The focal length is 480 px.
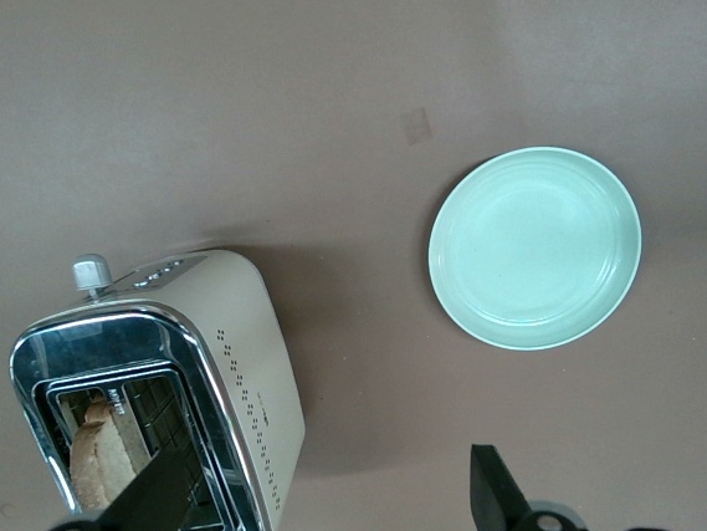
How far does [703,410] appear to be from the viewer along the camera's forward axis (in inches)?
20.21

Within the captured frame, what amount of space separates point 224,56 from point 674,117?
16.50 inches

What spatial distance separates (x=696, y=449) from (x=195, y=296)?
1.841ft

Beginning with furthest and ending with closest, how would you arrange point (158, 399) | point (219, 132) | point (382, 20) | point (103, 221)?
point (103, 221) > point (219, 132) > point (382, 20) > point (158, 399)

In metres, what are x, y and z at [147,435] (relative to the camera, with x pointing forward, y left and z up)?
(0.361, 0.155, -0.129)

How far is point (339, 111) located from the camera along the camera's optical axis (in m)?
0.456

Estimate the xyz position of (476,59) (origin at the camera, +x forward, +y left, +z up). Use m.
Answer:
(0.436, -0.112, 0.187)

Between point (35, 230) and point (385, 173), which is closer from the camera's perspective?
point (385, 173)

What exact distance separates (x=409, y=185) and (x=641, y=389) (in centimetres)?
33.7

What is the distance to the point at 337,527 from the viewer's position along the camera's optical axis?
58.7 centimetres

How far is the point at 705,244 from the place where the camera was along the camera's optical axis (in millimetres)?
466

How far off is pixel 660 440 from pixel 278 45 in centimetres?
58.0

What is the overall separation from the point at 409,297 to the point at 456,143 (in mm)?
160

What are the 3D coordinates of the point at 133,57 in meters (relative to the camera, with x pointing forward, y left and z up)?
(0.455, 0.206, 0.194)

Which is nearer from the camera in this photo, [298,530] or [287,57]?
[287,57]

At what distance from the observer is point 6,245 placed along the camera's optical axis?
0.513m

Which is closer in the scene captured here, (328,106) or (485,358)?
(328,106)

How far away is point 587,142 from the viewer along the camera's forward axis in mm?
448

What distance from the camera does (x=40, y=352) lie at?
338 millimetres

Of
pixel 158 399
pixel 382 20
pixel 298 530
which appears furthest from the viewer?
pixel 298 530

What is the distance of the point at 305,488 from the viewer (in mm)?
574

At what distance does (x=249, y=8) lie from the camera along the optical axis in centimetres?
43.7

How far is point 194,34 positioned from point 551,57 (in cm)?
32.5
